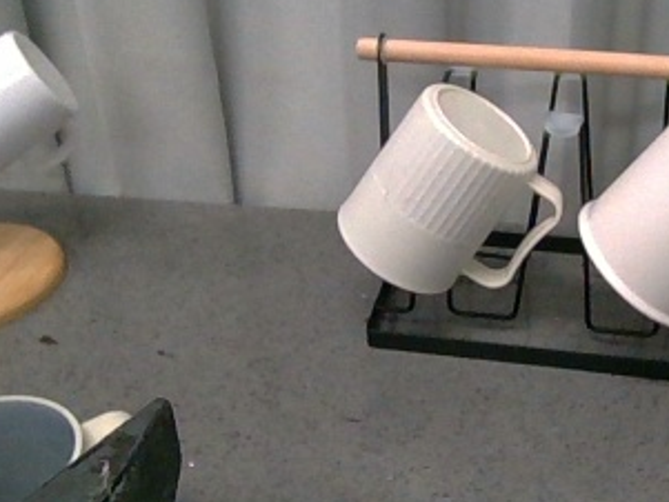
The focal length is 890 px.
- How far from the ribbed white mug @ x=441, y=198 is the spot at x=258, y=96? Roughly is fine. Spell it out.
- Two hundred fifty-two millimetres
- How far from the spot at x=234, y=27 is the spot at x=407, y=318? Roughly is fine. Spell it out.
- Two hundred fifty-two millimetres
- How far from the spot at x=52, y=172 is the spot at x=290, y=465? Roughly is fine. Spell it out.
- Three hundred ninety-nine millimetres
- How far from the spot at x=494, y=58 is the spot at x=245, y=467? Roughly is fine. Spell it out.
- Two hundred sixty-nine millimetres
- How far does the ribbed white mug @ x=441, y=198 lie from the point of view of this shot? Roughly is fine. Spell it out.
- Four hundred seventy-five millimetres
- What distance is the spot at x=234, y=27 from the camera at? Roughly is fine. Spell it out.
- Six hundred fifty-seven millimetres
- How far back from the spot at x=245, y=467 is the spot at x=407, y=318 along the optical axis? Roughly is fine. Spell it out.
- Ninety-one millimetres
